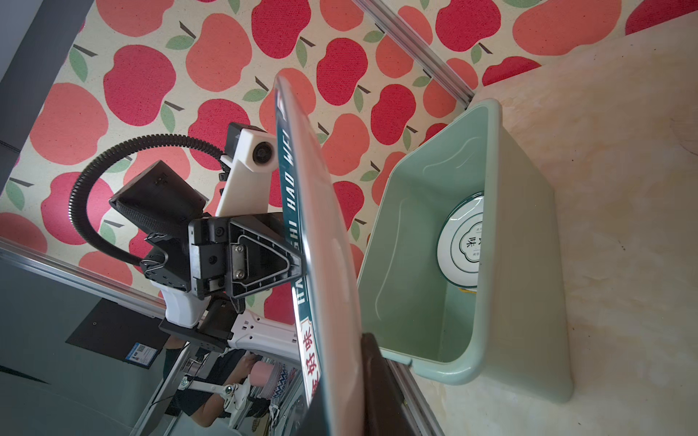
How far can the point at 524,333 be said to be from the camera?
24.6 cm

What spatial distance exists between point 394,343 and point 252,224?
0.332 m

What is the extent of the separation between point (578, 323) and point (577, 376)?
5.7 cm

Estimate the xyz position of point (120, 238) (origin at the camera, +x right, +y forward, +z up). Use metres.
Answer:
(-0.634, 0.662, -0.080)

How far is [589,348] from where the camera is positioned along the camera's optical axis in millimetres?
287

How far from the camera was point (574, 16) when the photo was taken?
47.2cm

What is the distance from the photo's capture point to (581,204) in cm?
36.6

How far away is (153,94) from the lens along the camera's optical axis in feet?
2.037

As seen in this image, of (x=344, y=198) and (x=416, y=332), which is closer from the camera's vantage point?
(x=416, y=332)

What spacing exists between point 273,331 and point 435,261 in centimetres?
36.3

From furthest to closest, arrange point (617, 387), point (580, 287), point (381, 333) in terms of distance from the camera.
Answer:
point (381, 333)
point (580, 287)
point (617, 387)

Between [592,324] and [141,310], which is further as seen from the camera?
[141,310]

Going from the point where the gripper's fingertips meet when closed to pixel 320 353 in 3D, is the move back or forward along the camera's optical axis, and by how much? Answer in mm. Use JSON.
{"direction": "back", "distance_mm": 25}

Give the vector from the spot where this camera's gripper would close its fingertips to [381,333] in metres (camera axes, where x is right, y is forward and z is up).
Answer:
(0.050, 0.318, -0.149)

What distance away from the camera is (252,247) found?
0.210m

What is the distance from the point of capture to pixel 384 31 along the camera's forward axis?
0.750m

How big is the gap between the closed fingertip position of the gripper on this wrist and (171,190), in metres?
0.244

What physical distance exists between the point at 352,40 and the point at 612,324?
2.637ft

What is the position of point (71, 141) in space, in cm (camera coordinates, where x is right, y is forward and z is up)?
(-69.2, 59.7, 15.2)

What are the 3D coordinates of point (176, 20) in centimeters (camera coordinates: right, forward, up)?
(-44.2, 60.8, 43.8)

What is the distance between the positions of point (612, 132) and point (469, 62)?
0.453 metres

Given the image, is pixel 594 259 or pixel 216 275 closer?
pixel 216 275

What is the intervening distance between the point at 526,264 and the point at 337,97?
0.646 m

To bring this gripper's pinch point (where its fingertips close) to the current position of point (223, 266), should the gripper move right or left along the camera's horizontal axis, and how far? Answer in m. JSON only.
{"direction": "left", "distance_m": 0.116}

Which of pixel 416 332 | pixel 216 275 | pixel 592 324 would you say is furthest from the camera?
pixel 416 332

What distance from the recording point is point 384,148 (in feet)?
2.664

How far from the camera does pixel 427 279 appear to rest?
0.492 m
